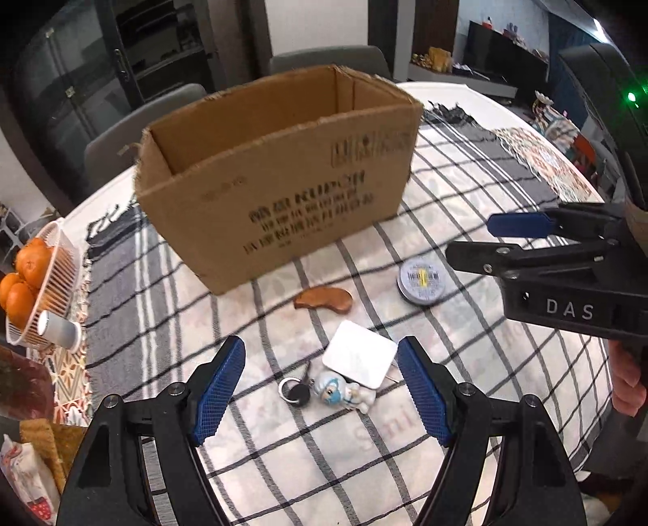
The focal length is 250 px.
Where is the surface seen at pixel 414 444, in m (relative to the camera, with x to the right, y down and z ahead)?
(0.084, 0.153, 0.175)

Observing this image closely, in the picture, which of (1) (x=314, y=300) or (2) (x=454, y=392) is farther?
(1) (x=314, y=300)

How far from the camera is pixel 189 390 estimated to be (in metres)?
0.073

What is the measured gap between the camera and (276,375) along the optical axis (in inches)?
8.41

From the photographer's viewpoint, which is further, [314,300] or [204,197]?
[314,300]

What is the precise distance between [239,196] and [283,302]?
120 millimetres

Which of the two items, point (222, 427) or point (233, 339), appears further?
point (222, 427)

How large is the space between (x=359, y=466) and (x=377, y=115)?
28.6cm

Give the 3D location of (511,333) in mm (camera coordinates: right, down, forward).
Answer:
(214, 65, 214)

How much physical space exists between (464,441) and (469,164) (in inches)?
17.29

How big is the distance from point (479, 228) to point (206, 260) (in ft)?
1.067

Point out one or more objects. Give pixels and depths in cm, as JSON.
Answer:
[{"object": "figurine keychain", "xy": [342, 391], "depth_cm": 18.3}]

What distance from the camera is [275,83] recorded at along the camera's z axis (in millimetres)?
215

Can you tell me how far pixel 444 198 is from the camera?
307 mm

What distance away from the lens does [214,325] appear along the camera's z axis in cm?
23.8

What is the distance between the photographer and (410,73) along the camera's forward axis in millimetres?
1895

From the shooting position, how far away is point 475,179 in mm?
328

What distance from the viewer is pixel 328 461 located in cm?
17.3
